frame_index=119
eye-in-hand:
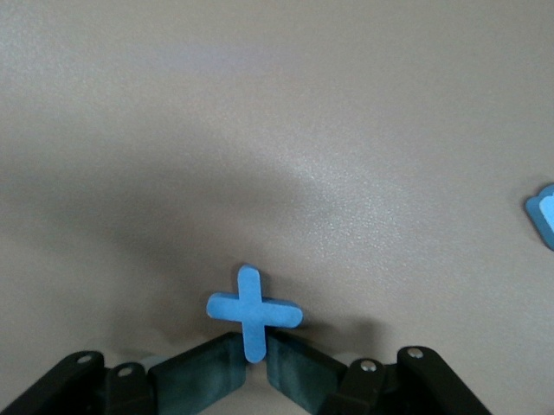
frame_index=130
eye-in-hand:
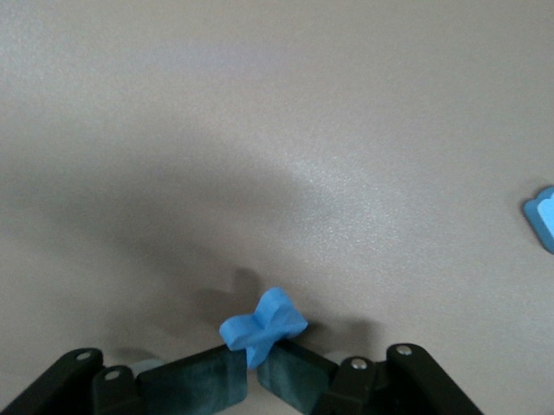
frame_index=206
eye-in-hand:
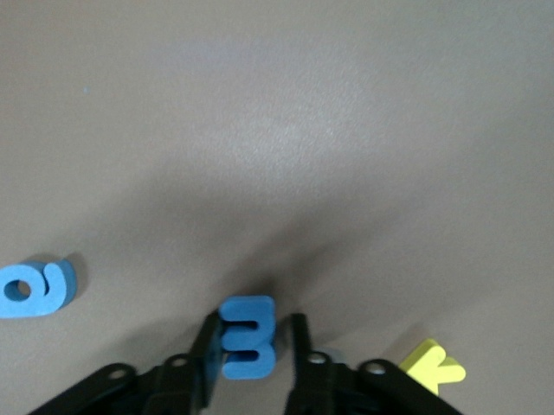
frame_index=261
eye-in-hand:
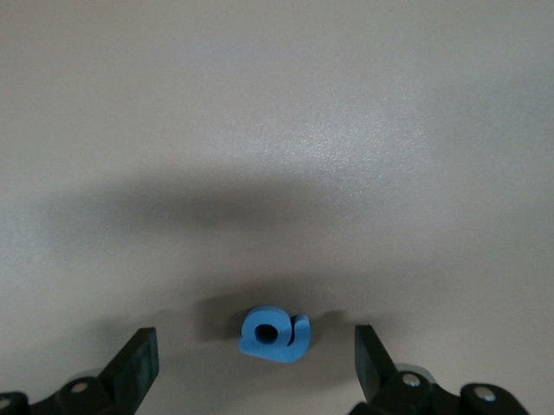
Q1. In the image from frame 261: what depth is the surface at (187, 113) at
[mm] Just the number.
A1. 158

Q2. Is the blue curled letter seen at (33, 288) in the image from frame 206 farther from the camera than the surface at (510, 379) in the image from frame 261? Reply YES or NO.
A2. NO

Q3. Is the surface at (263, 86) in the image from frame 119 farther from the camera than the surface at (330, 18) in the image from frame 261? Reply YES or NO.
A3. NO

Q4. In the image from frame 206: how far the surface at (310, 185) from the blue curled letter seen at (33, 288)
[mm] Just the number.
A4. 129

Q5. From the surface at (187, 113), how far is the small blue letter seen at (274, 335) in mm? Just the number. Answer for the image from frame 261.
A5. 116

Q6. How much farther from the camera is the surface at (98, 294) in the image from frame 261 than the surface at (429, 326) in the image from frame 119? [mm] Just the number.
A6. 25

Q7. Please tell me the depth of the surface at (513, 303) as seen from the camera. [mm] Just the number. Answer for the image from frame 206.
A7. 156

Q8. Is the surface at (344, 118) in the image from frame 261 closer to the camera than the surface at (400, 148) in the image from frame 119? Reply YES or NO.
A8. NO

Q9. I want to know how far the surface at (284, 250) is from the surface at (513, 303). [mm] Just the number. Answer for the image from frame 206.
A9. 111

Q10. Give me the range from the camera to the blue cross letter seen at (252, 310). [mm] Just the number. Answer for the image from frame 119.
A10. 127

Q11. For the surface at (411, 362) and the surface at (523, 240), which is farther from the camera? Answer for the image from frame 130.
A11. surface at (523, 240)

